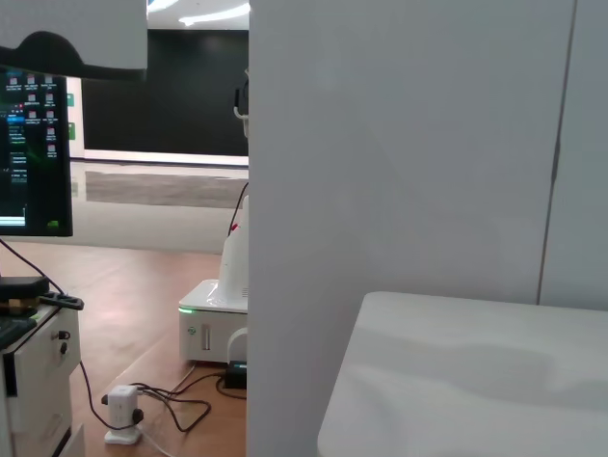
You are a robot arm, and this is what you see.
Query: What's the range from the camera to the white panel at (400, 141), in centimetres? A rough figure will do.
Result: roughly 74 centimetres
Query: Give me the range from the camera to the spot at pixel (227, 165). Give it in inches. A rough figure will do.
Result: roughly 250 inches
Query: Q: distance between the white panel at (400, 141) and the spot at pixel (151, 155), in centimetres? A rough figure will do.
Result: roughly 610 centimetres
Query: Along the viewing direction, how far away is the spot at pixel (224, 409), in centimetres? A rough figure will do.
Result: roughly 205 centimetres
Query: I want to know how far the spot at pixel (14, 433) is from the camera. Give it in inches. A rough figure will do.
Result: roughly 45 inches
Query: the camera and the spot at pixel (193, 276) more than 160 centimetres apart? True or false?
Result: true
